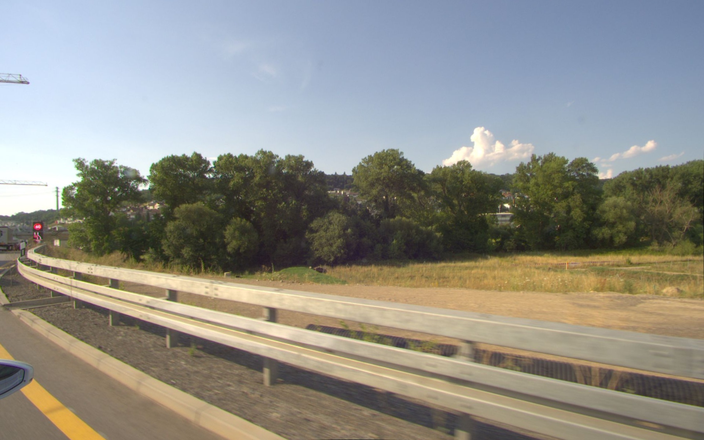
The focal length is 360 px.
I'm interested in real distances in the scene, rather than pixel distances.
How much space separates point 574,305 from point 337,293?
7860 millimetres

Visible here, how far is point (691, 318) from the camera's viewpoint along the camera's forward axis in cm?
987

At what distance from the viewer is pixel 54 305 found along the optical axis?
7424 millimetres

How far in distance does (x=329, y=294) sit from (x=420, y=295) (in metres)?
3.31

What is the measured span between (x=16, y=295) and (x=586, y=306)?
1559 cm

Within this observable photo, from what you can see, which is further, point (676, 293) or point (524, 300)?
point (676, 293)

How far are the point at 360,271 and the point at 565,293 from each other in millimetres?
62681

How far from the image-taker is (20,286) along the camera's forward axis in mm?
9779

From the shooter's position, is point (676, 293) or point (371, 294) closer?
point (371, 294)

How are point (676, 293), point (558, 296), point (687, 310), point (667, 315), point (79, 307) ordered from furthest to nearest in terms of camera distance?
point (676, 293)
point (558, 296)
point (687, 310)
point (667, 315)
point (79, 307)

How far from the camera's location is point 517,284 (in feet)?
54.4

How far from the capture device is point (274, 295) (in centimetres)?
1277

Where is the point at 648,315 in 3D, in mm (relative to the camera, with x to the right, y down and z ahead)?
(8540, 2450, 10395)

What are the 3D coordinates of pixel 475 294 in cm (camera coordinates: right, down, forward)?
(453, 241, 1325)

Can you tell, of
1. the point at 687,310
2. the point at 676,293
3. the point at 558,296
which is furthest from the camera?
the point at 676,293

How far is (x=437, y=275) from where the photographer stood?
224ft

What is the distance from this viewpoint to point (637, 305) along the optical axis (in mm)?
11804

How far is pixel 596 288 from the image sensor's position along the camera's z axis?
49.4ft

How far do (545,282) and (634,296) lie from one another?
3522mm

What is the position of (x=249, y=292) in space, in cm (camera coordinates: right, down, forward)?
(-386, 235, 1342)

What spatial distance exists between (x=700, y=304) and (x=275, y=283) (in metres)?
15.8

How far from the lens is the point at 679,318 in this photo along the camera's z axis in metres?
9.95

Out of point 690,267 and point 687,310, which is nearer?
point 687,310
